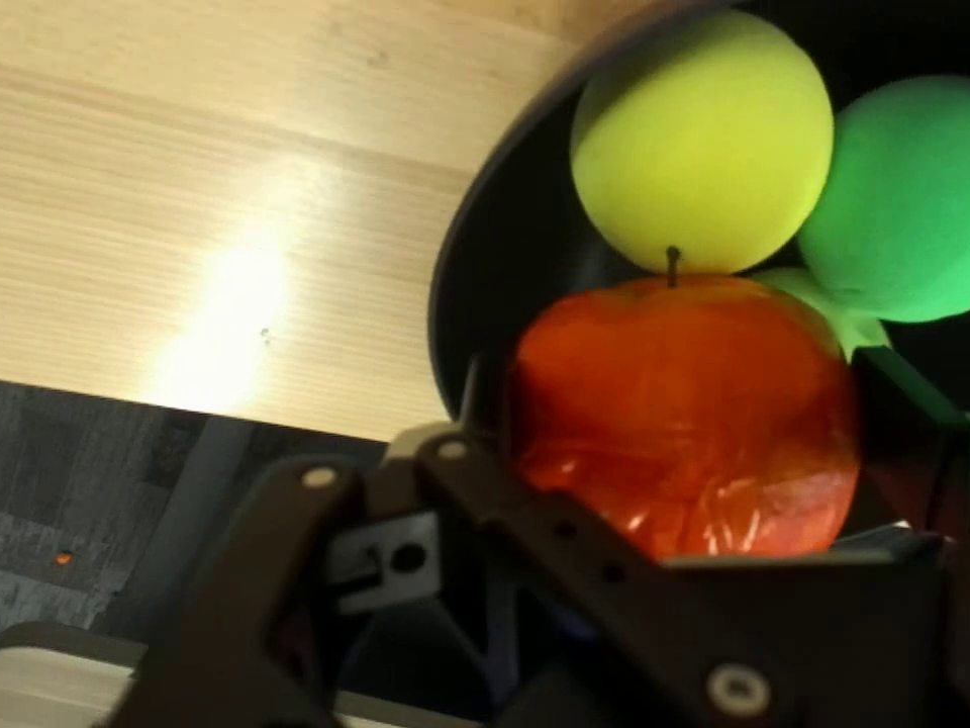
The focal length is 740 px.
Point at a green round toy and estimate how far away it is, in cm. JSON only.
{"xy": [926, 234], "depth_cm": 16.5}
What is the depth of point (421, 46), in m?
0.196
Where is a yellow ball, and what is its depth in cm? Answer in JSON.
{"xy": [705, 114], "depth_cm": 15.3}
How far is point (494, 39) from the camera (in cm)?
19.5
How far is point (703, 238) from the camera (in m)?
0.166
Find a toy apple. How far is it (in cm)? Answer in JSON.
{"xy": [683, 387], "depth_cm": 13.7}
